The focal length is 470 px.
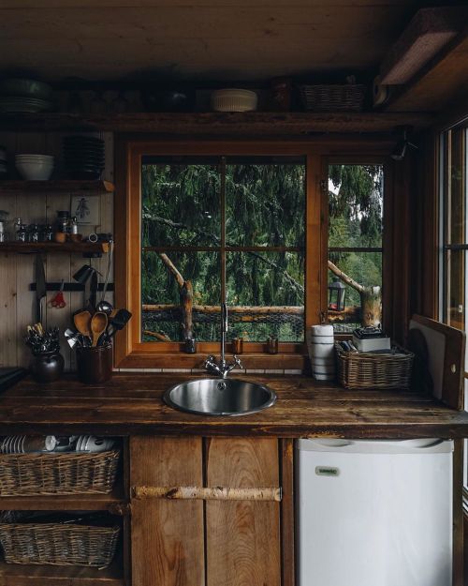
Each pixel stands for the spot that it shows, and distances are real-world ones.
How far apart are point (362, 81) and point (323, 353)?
140 cm

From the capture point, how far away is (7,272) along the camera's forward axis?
255 cm

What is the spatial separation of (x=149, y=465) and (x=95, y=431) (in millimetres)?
248

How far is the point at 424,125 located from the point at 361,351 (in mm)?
1152

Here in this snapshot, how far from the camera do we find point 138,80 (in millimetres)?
2469

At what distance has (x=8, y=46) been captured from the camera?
2.11m

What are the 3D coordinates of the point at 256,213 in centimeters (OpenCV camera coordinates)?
(13, -44, 259)

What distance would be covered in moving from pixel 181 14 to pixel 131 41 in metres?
0.32

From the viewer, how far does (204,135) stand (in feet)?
8.21

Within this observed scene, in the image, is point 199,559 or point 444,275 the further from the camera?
point 444,275

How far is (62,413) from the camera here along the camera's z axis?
192 cm

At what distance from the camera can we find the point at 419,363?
7.33 feet

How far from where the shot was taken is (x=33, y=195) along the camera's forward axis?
8.29 ft

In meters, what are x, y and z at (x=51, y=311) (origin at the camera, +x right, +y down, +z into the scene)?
(-0.99, 0.10, 2.57)

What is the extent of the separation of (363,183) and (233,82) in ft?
2.87

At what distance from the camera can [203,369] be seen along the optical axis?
2.54m

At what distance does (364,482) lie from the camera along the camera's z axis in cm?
179

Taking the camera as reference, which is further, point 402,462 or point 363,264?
point 363,264

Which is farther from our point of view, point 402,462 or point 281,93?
point 281,93

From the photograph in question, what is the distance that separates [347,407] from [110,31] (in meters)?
1.87

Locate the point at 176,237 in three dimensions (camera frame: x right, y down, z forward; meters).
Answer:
(-0.32, -0.31, 2.61)
